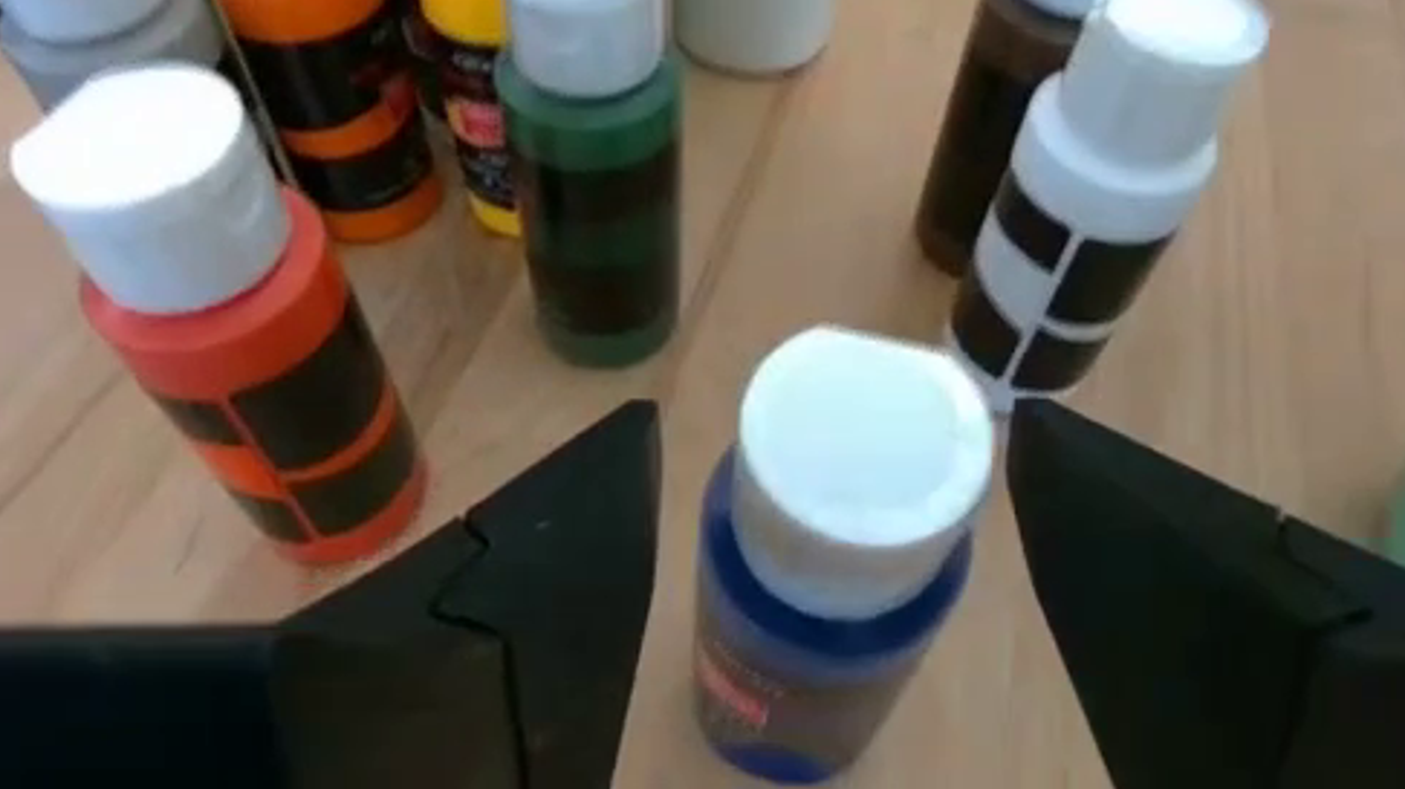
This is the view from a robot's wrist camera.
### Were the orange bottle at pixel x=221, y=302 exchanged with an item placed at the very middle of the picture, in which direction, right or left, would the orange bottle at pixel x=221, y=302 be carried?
right

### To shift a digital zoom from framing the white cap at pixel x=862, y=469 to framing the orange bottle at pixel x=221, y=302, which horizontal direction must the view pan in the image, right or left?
left

